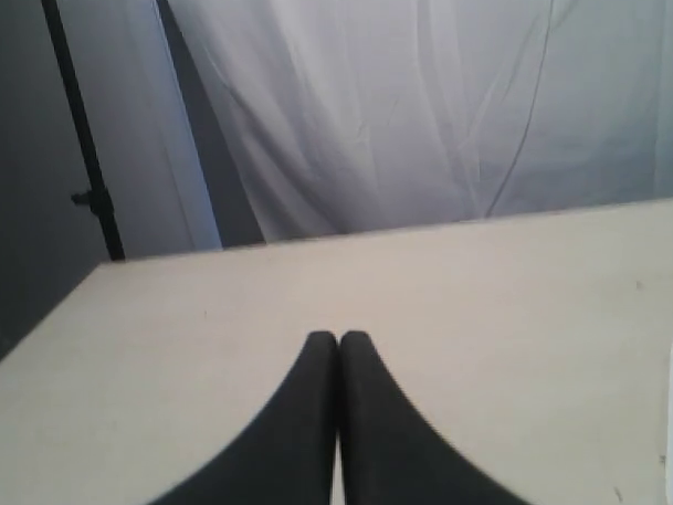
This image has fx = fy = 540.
Judge whether pixel 487,148 lies more than 500 mm away from the camera. True or false?
Answer: true
What distance separates pixel 98,178 from the camera?
Answer: 715 mm
i need the depth for pixel 251,63
Answer: 774 mm
Depth to pixel 412,107, please.
Answer: 755 mm
